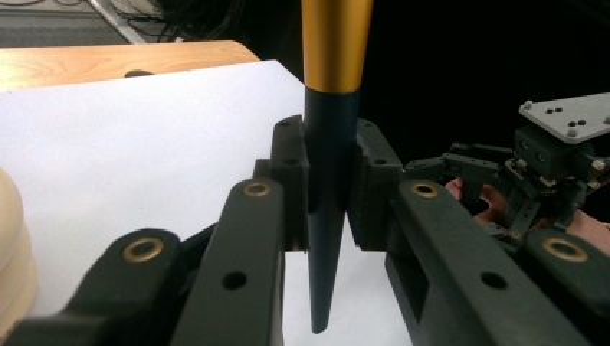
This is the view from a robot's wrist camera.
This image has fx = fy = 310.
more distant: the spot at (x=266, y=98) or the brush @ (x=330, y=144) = the spot at (x=266, y=98)
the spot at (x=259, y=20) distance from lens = 57.5 inches
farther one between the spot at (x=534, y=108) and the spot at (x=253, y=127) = the spot at (x=253, y=127)
